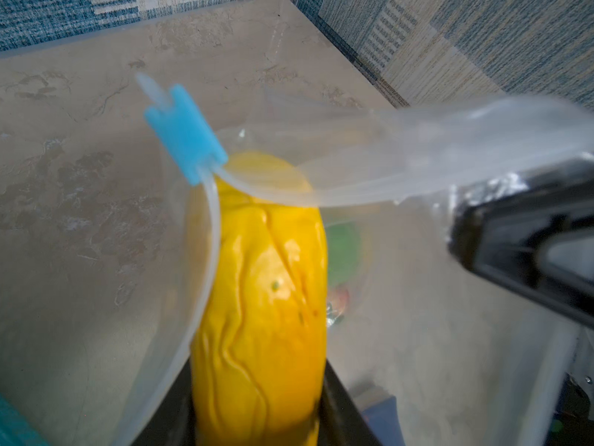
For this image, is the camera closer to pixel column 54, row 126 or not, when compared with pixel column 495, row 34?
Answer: yes
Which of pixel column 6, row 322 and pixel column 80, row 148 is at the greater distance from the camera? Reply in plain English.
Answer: Measured from the camera, the farther of pixel column 6, row 322 and pixel column 80, row 148 is pixel column 80, row 148.
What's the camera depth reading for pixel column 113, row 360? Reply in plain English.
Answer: The distance from the camera to pixel column 113, row 360 comes out to 207 millimetres.
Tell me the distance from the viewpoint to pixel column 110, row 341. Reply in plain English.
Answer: From the viewpoint of this photo, pixel column 110, row 341 is 210 millimetres away.
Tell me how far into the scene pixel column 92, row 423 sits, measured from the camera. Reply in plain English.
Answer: Pixel column 92, row 423 appears at a camera distance of 188 millimetres.
